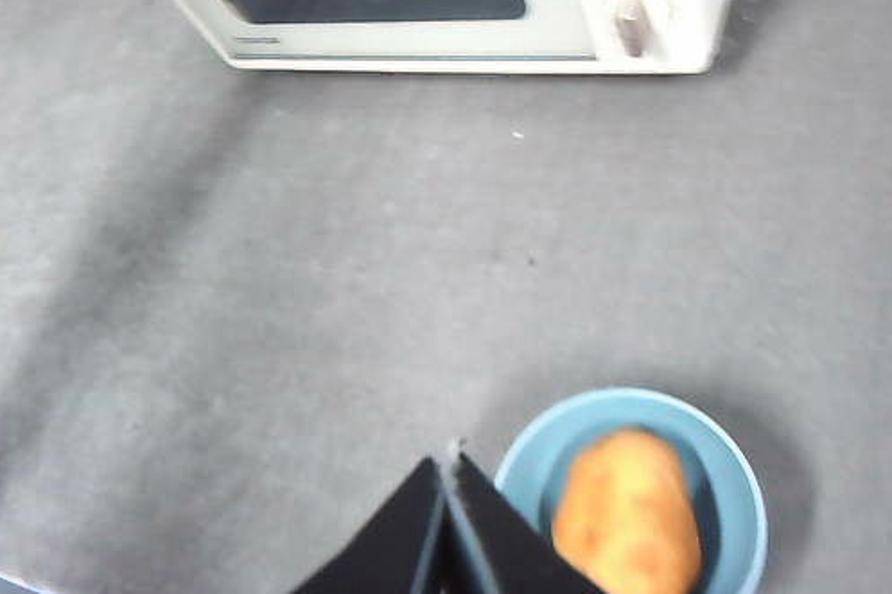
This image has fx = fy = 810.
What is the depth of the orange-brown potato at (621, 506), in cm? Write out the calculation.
Actual size: about 7.1 cm
Edge pixels: (570, 468), (702, 567)
Size in the image = sqrt((702 - 570)^2 + (567 - 468)^2) = 165 px
Depth = focal length * actual size / size in the image = 810 * 7.1 / 165 = 34.9 cm
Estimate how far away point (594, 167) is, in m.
0.503
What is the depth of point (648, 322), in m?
0.450
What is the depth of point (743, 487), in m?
0.350
